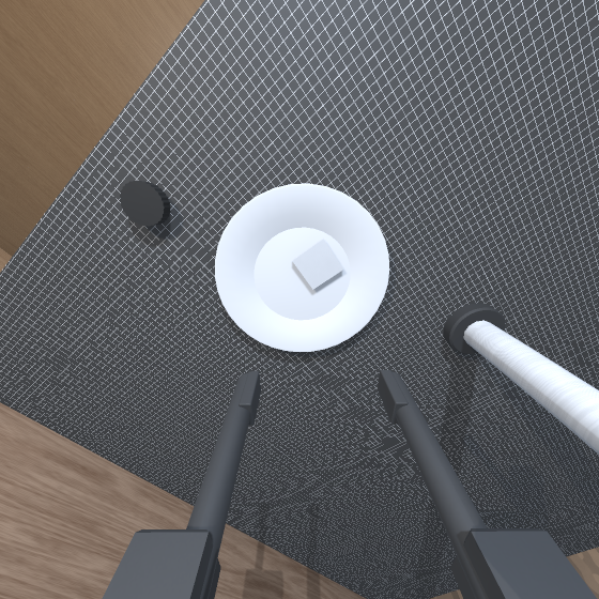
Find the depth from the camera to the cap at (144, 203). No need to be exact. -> About 289 mm
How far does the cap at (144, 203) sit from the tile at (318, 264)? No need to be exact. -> About 240 mm
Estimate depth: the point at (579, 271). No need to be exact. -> About 355 mm
